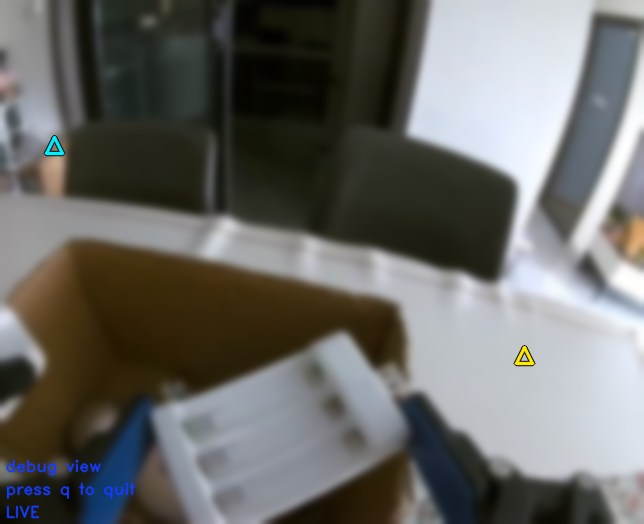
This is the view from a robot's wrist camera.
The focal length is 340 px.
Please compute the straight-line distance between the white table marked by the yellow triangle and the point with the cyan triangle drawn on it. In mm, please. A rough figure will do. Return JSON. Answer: {"value_mm": 1977}
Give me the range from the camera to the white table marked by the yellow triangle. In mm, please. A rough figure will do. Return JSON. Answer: {"value_mm": 388}
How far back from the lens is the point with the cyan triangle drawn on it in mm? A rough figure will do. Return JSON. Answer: {"value_mm": 1279}
